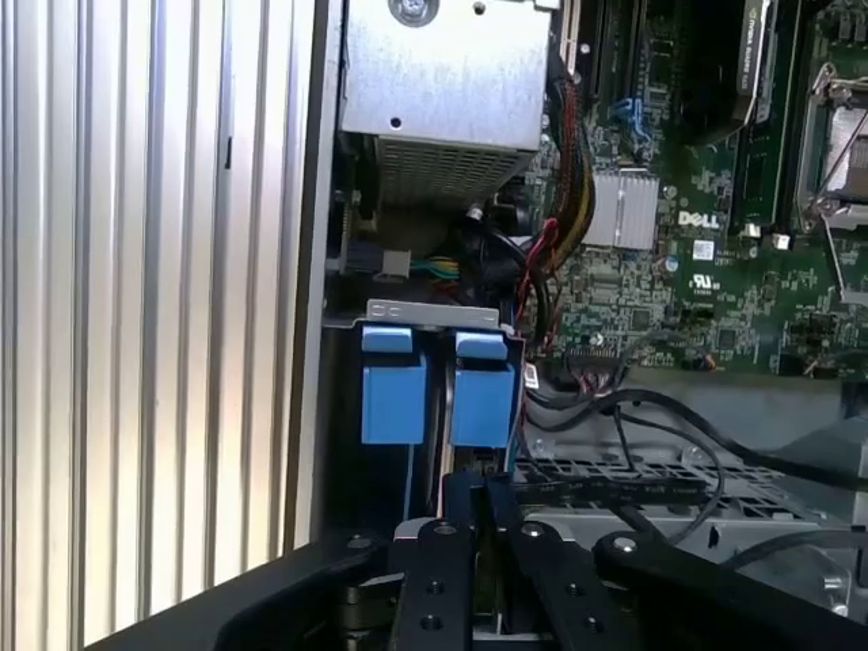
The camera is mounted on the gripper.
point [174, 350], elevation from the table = 0.0 cm.
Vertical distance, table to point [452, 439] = 15.4 cm.
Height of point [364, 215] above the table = 12.6 cm.
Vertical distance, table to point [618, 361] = 1.9 cm.
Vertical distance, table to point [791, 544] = 12.5 cm.
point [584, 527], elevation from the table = 9.5 cm.
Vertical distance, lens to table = 32.9 cm.
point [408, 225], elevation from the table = 2.4 cm.
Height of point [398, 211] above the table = 2.4 cm.
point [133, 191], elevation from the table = 0.0 cm.
